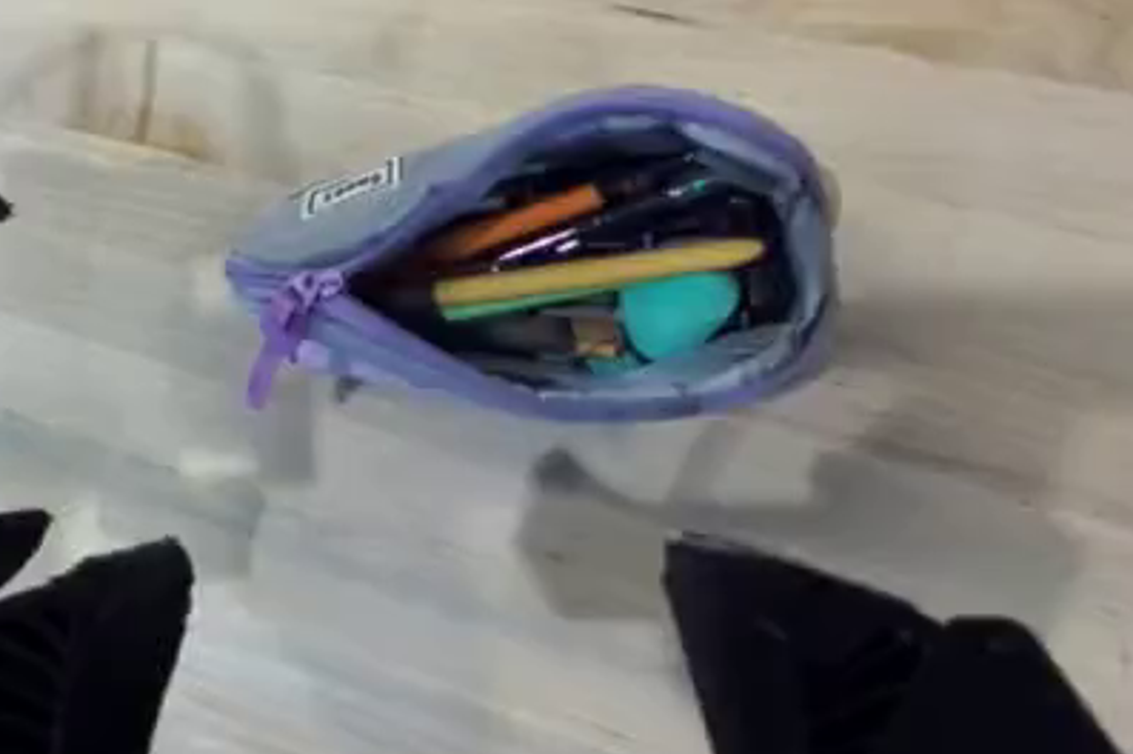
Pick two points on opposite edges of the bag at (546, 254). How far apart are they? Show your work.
Physical span ≈ 20.7 cm
Endpoints: (232, 254), (831, 254)
Apparent span = 831 − 232 = 599 px
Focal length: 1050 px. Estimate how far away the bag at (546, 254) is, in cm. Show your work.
Depth = focal length × physical span ÷ apparent span = 1050 × 20.7 ÷ 599 = 36.3 cm
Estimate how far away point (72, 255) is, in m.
0.487
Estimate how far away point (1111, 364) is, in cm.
35.5
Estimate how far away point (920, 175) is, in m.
0.368
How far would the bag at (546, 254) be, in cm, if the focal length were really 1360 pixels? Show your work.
Depth = focal length × physical span ÷ apparent span = 1360 × 20.7 ÷ 599 = 47.0 cm
